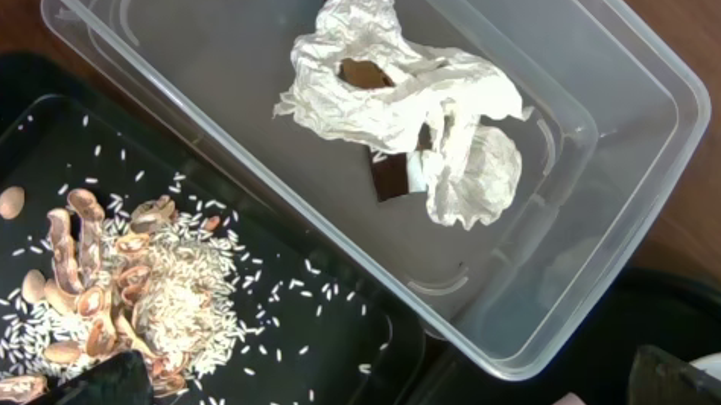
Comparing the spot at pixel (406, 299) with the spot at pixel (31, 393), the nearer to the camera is the spot at pixel (406, 299).
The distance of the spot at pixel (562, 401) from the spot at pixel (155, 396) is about 22.6 centimeters.
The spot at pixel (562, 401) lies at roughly 27.1 centimeters from the camera.
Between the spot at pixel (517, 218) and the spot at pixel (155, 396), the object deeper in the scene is the spot at pixel (517, 218).
